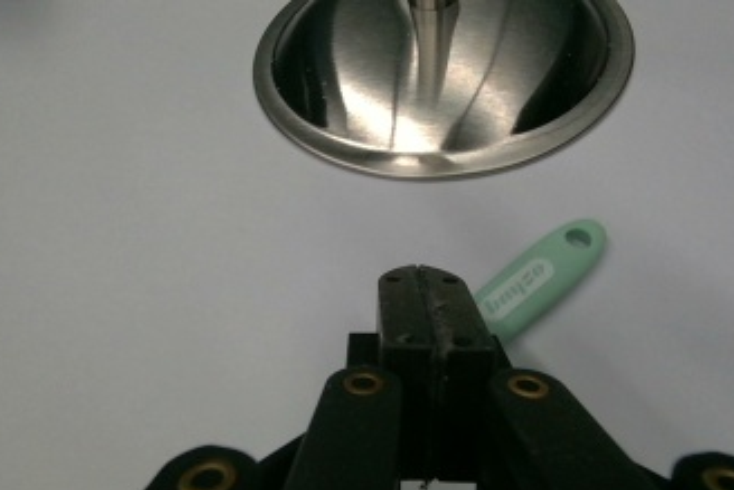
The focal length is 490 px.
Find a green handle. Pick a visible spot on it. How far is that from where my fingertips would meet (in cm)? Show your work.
Where the fingertips would meet: at (406, 296), depth ≈ 11.2 cm
Green handle: at (538, 278), depth ≈ 13.0 cm
Ahead = object depth - fingertip depth = 13.0 - 11.2 = 1.8 cm
Right of the fingertips ≈ 3.7 cm
Down from the fingertips ≈ -0.4 cm
Distance = sqrt(ahead^2 + right^2 + down^2) = sqrt(1.8^2 + 3.7^2 + (-0.4)^2) = 4.1 cm
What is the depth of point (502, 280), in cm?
13.2
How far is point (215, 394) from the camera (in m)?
0.129
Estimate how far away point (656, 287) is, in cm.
12.9
